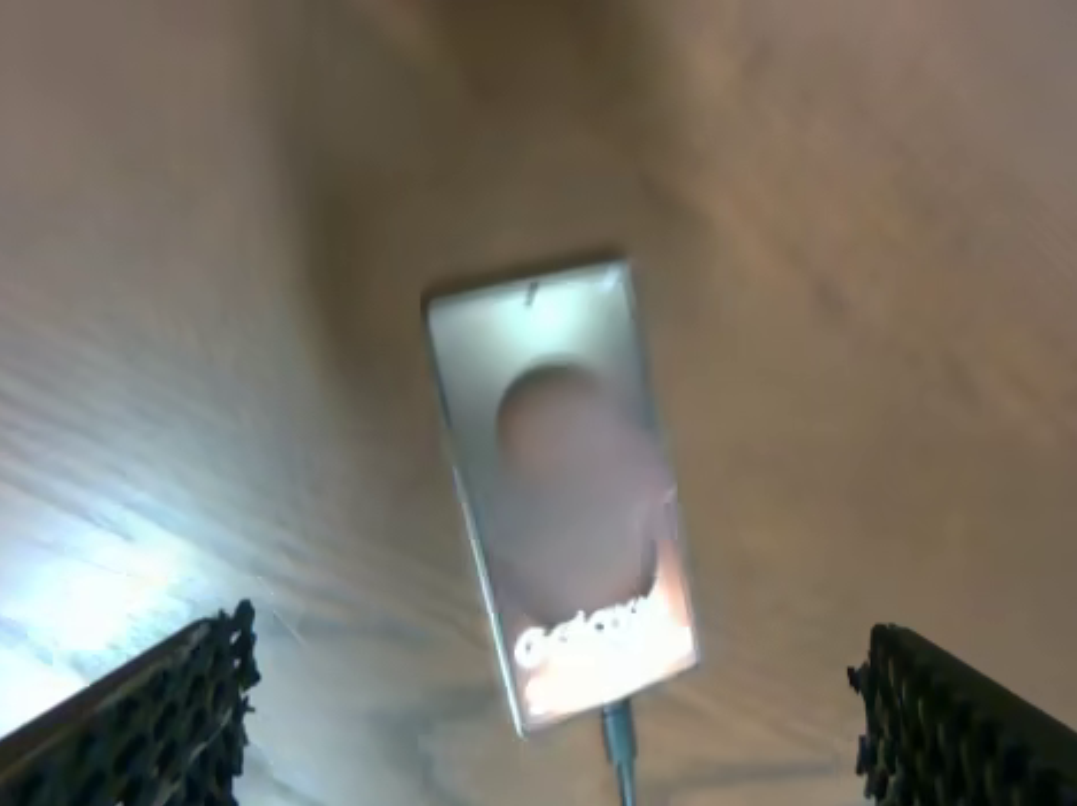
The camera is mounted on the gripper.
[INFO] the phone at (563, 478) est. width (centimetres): 7.9
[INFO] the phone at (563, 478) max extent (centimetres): 16.4
